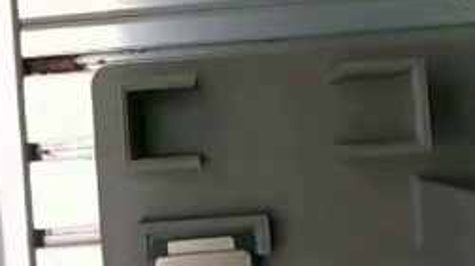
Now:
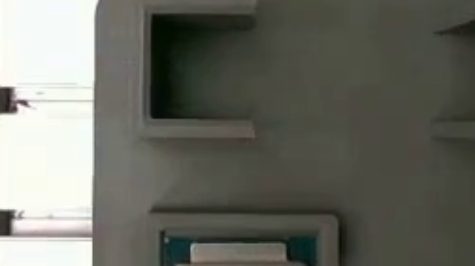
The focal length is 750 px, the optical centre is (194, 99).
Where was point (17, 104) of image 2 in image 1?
[42, 154]
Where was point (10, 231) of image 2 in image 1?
[43, 243]
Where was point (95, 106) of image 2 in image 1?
[95, 153]
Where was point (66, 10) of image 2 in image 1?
[71, 85]
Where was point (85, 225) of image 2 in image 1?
[95, 235]
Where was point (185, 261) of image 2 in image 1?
[165, 254]
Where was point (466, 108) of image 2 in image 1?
[355, 133]
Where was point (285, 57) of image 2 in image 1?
[225, 107]
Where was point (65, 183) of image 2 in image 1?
[79, 207]
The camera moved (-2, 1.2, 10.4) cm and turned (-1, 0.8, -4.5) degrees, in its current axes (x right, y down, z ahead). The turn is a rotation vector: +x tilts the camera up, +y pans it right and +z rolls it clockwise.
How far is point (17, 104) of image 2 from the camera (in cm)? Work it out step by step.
Same point in image 1: (42, 154)
Lens distortion: small
Without the rotation = (42, 154) rotated by (1, -0.8, 4.5) degrees = (28, 128)
Disparity in y = 128 - 104 = 24 px
Pixels from centre = 128 - 99 = 29 px
Depth = (focal length · move down - pixels from centre · move ahead) / disparity = (750 · 1.2 - 29 · 10.4) / 24 = (900 - 301.6) / 24 = 598.4 / 24 = 24.9 cm
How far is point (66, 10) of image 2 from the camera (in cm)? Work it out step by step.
Same point in image 1: (71, 85)
Lens distortion: small
Without the rotation = (71, 85) rotated by (1, -0.8, 4.5) degrees = (62, 62)
Disparity in y = 62 - 10 = 52 px
Pixels from centre = 62 - 99 = -37 px
Depth = (focal length · move down - pixels from centre · move ahead) / disparity = (750 · 1.2 - (-37) · 10.4) / 52 = (900 - (-384.8)) / 52 = 1284.8 / 52 = 24.7 cm
